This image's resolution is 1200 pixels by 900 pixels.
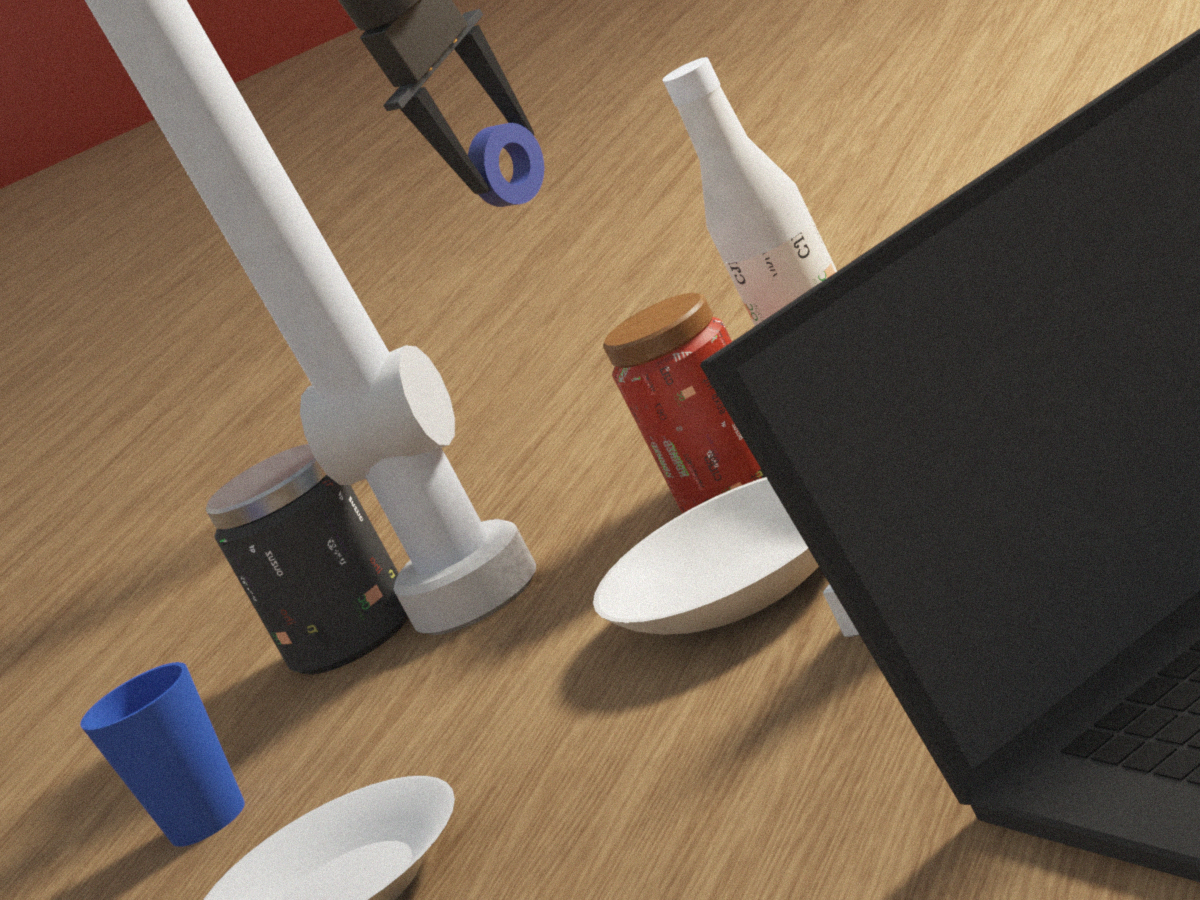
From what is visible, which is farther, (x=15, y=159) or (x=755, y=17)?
(x=15, y=159)

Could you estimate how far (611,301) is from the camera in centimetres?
214.0

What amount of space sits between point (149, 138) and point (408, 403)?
3.727m

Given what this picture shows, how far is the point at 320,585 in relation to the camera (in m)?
1.588

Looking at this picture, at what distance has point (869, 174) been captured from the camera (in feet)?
6.962

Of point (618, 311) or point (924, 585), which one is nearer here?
point (924, 585)

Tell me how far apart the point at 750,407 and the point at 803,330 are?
40 mm

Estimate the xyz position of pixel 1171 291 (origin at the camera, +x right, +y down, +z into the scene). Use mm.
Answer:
(244, -68, 1112)

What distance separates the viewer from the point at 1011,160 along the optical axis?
108.8 centimetres

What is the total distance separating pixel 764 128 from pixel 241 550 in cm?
103.5

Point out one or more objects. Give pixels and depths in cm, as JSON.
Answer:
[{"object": "cup", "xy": [167, 753], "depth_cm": 142.8}]

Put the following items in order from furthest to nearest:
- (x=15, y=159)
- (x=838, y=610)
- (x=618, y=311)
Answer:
(x=15, y=159) > (x=618, y=311) > (x=838, y=610)

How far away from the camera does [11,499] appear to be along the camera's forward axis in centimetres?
255.1

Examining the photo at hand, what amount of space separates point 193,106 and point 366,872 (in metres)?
0.456

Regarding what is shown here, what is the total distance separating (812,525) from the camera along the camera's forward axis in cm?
103.4

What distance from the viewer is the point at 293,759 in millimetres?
1499

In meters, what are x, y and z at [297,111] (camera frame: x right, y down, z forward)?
(-0.509, -0.570, 4.375)

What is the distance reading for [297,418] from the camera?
2.289m
